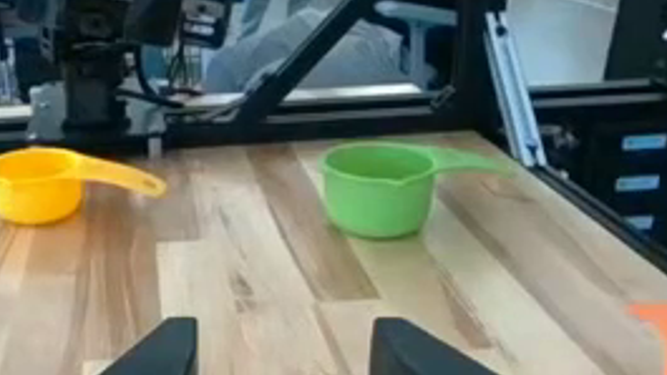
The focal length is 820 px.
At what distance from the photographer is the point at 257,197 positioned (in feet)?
2.130

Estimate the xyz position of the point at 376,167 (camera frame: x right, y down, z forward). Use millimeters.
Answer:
(29, -14, 614)

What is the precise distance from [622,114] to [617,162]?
0.048 m

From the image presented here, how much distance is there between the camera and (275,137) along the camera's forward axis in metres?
0.775

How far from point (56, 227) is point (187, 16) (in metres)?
0.182

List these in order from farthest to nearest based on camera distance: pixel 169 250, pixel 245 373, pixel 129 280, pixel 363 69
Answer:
1. pixel 363 69
2. pixel 169 250
3. pixel 129 280
4. pixel 245 373

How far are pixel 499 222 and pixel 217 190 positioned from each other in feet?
0.721

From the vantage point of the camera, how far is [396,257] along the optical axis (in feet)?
1.813

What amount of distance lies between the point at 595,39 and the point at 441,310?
153.05 inches

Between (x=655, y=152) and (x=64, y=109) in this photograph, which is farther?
(x=655, y=152)

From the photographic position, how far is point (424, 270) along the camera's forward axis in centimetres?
53.8

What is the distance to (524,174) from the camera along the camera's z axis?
70.5 centimetres

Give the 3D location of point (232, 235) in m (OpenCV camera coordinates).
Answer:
(-0.073, 0.034, 0.580)

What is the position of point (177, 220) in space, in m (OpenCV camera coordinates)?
(-0.118, 0.025, 0.602)

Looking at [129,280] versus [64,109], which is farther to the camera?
[64,109]

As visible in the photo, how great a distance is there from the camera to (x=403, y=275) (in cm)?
52.9

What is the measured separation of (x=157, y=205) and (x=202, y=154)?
12.2 cm

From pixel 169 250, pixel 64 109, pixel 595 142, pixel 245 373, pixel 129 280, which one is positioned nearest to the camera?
pixel 245 373

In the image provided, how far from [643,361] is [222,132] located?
437 millimetres

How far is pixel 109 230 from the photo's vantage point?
0.583 m

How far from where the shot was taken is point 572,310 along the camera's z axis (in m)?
0.494

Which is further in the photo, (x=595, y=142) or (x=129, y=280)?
(x=595, y=142)

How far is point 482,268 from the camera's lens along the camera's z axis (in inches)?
21.42
